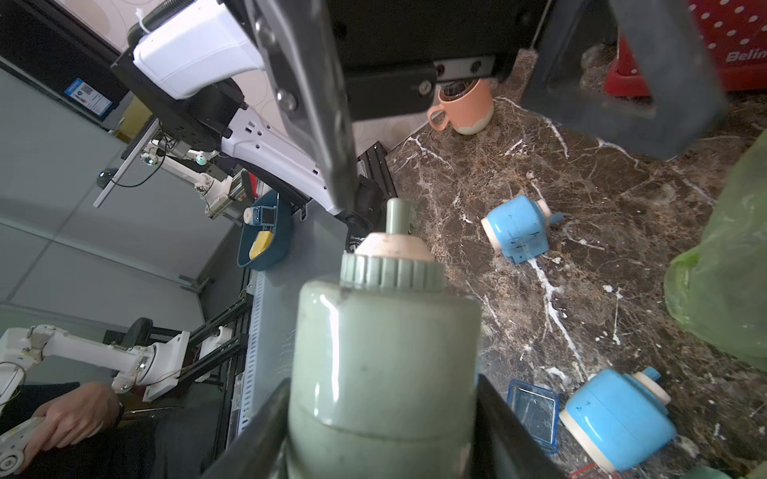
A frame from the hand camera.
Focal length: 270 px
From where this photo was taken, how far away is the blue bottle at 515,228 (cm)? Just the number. 34.5
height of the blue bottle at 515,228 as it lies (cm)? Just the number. 8.6
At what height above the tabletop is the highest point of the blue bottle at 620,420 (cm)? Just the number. 8.5
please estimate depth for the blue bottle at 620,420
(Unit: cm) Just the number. 22.0
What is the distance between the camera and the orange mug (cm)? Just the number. 52.0
